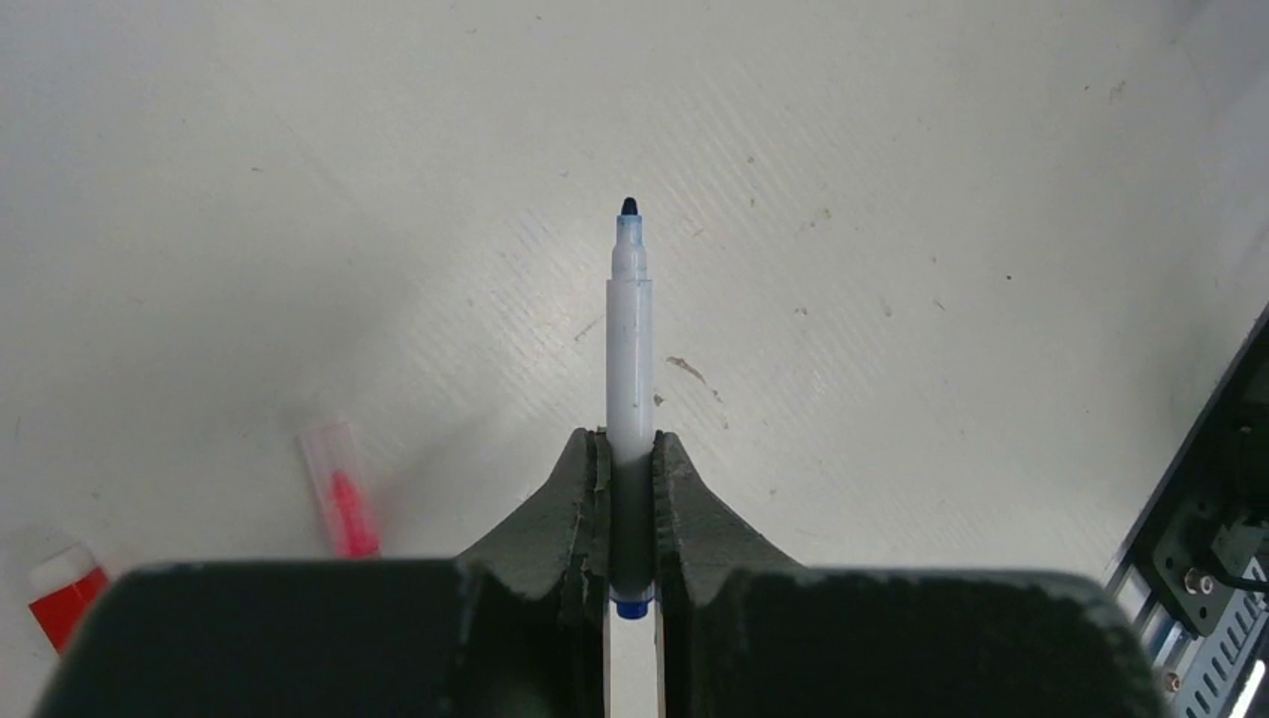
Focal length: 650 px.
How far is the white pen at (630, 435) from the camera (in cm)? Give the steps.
Real span ≈ 8.2 cm
Endpoints: (630, 198), (630, 618)
Span in pixels = 618 − 198 = 420 px
Depth = focal length × real span ÷ span in pixels = 650 × 8.2 ÷ 420 = 12.7 cm
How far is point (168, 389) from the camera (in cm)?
17.9
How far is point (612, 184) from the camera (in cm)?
23.0
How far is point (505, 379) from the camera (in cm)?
21.4
